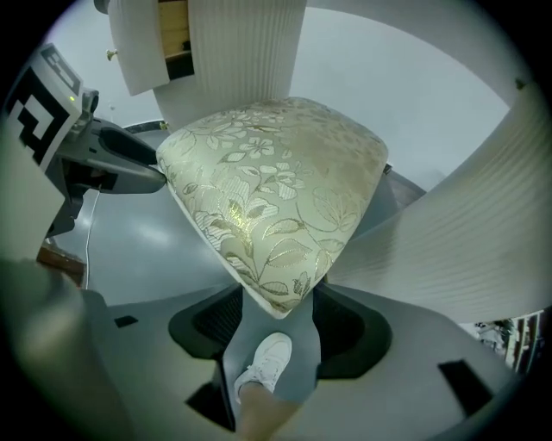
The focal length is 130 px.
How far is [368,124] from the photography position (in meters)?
0.639

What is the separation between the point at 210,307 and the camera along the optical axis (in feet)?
0.175

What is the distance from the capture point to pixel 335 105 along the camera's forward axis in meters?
0.602

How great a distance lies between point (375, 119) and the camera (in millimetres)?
593

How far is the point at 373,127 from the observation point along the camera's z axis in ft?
2.117

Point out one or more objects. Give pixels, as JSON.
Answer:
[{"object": "white shoe", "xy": [263, 363]}]

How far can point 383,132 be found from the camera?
64.2cm

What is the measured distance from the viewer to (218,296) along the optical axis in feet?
0.207

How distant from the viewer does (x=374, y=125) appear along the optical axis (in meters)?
0.630
